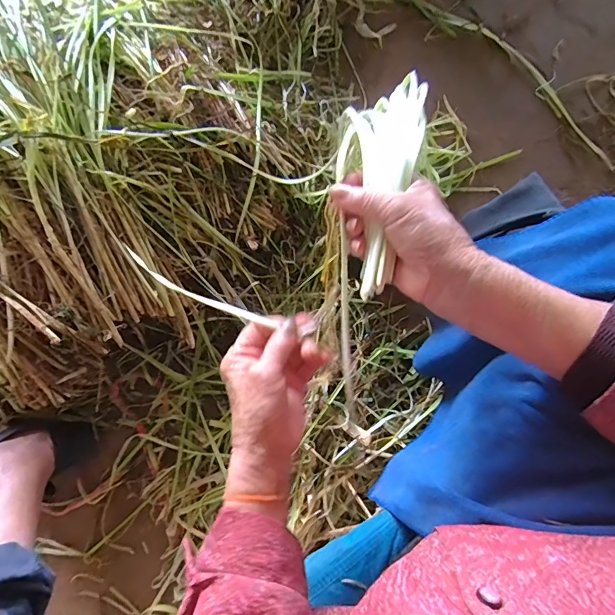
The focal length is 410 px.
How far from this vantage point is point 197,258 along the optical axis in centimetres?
55.1

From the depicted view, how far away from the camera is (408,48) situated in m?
0.722

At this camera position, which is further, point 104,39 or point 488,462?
point 104,39

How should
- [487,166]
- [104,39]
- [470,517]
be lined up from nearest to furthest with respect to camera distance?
1. [470,517]
2. [104,39]
3. [487,166]

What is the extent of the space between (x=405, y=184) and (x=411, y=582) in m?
0.252

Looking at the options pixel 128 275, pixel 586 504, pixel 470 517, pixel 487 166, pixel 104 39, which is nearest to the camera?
pixel 586 504

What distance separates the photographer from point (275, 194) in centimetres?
61.7

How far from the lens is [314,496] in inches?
20.33

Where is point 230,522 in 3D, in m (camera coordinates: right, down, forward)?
(-0.051, 0.144, 0.271)

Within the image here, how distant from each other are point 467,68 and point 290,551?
0.779 meters

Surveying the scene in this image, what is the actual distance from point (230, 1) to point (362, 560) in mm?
829

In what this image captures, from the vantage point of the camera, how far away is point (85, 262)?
457mm

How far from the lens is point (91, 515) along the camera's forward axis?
1.949 ft

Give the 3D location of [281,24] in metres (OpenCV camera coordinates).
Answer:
(-0.044, -0.479, 0.687)

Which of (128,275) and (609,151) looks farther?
(609,151)

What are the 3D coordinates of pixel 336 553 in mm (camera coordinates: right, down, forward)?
(26, 222, 367)

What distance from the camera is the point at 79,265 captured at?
44.8 centimetres

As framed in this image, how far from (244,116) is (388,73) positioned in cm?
29.6

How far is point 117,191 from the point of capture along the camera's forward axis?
479mm

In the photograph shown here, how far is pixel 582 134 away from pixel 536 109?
8.5 centimetres

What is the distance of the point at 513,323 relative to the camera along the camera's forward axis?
0.255 meters

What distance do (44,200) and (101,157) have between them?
82mm
